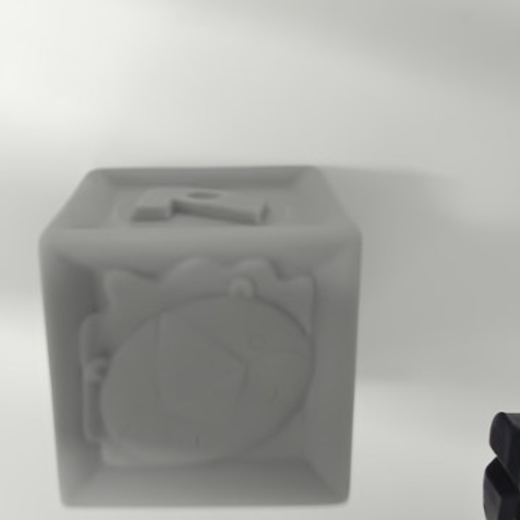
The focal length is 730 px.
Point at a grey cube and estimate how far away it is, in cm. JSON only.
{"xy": [200, 287], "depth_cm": 12.4}
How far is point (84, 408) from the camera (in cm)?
12.9
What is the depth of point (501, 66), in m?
0.161
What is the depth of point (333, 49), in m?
0.161
